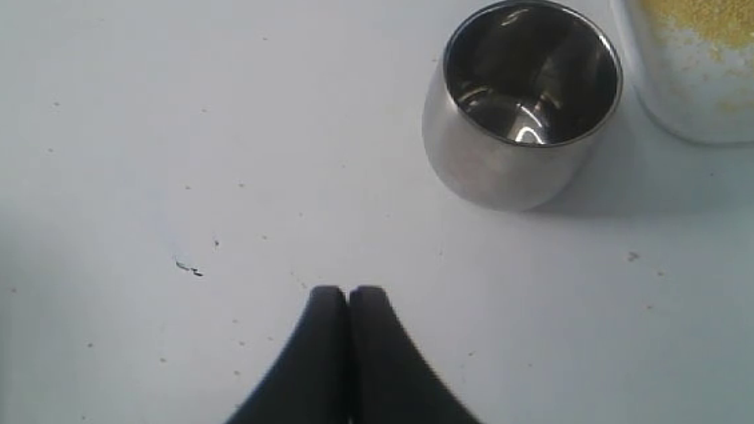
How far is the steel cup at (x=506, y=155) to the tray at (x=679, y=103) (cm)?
13.5 centimetres.

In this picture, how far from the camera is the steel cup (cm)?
24.9 centimetres.

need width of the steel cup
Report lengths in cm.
6.5 centimetres.

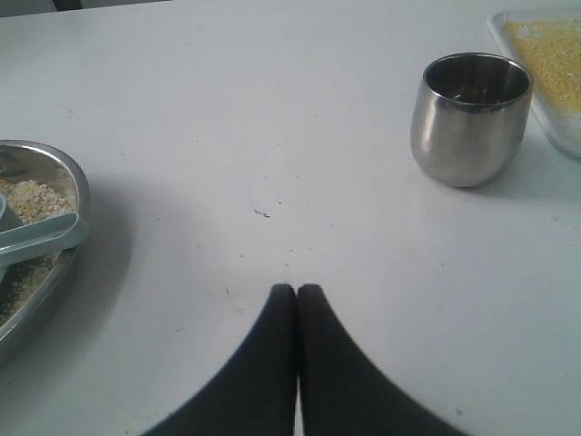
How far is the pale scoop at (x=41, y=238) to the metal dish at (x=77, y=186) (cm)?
4.6 centimetres.

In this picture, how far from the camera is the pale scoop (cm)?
26.7 centimetres.

